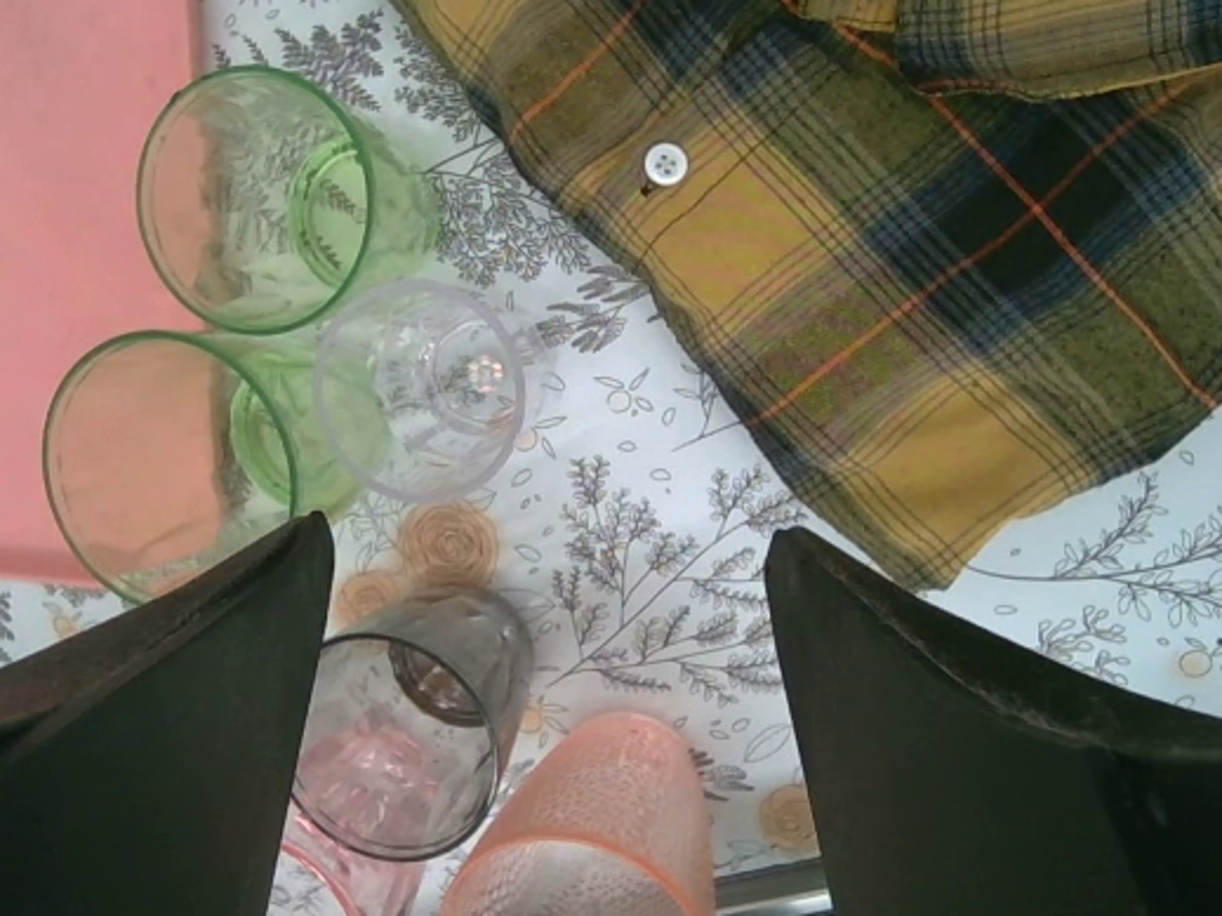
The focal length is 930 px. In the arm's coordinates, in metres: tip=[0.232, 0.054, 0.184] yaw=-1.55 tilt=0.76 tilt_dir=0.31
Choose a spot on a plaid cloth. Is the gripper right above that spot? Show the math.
Plaid cloth: at (980, 241)
Going straight down, the gripper lands at: (686, 407)
Offset right in the picture ≈ 0.084 m
Offset up in the picture ≈ 0.053 m
Picture right, in the arm's axes = (cos(yaw), sin(yaw)) = (cos(-1.55), sin(-1.55)) = (0.021, -1.000)
Picture up, in the arm's axes = (-sin(yaw), cos(yaw)) = (1.000, 0.021)
Move = offset right * picture right + offset up * picture up = 0.084 * (0.021, -1.000) + 0.053 * (1.000, 0.021) = (0.055, -0.083) m
Target = tip + move = (0.232, 0.054) + (0.055, -0.083) = (0.287, -0.029) m
Length of the move = sqrt(0.055^2 + (-0.083)^2) = 0.100 m
Lined up (within 0.02 m)? 0.100 >= 0.02, so no
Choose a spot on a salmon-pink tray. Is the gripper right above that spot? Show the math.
Salmon-pink tray: at (1, 38)
Going straight down, the gripper lands at: (686, 407)
Offset right in the picture ≈ -0.261 m
Offset up in the picture ≈ 0.133 m
Picture right, in the arm's axes = (cos(yaw), sin(yaw)) = (cos(-1.55), sin(-1.55)) = (0.021, -1.000)
Picture up, in the arm's axes = (-sin(yaw), cos(yaw)) = (1.000, 0.021)
Move = offset right * picture right + offset up * picture up = -0.261 * (0.021, -1.000) + 0.133 * (1.000, 0.021) = (0.128, 0.264) m
Target = tip + move = (0.232, 0.054) + (0.128, 0.264) = (0.360, 0.318) m
Length of the move = sqrt(0.128^2 + 0.264^2) = 0.293 m
Lined up (within 0.02 m)? 0.293 >= 0.02, so no
